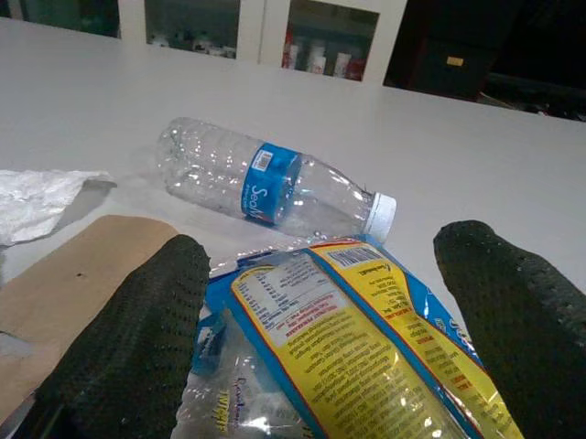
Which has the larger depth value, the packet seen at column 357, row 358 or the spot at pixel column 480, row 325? The packet seen at column 357, row 358.
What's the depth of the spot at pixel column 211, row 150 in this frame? Approximately 233 mm.
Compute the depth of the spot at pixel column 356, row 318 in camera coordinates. Approximately 134 mm.
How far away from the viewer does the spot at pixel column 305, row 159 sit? Approximately 239 mm.
